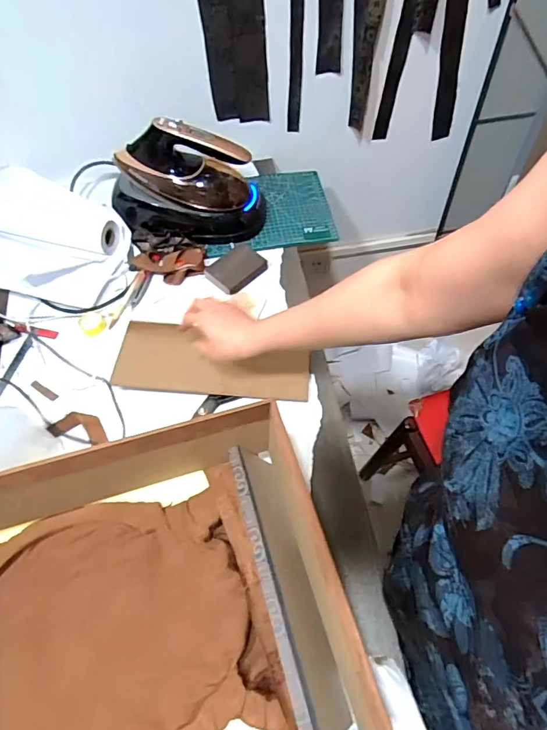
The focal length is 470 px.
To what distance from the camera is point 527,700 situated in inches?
8.61

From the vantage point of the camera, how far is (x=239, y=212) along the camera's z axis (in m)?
0.897

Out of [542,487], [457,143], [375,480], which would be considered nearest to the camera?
[542,487]

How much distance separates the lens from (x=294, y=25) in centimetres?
85.4

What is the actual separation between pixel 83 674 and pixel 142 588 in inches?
4.00

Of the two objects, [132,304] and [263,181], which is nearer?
[132,304]

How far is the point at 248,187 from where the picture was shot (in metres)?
0.915

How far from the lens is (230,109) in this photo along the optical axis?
96.7cm

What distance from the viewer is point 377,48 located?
90.1cm

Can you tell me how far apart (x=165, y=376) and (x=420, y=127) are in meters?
0.840

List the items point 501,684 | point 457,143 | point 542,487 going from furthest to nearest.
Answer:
point 457,143, point 501,684, point 542,487

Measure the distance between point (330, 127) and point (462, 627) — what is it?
3.346 feet

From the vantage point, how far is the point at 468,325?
41.7cm

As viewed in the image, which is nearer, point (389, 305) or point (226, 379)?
point (389, 305)

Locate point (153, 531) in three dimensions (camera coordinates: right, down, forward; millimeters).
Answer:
(-151, 208, 585)

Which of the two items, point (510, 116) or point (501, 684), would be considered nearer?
point (501, 684)

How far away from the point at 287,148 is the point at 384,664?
3.280 ft

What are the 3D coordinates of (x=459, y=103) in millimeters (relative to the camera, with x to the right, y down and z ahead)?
(423, -593, 1059)

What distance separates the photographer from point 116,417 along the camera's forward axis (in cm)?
73.1

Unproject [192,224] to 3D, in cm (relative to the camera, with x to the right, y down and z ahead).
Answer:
(-15.7, -27.3, 90.4)

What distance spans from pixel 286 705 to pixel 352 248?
3.765 ft

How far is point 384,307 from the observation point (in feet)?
1.544

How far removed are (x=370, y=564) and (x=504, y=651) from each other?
1.377 ft
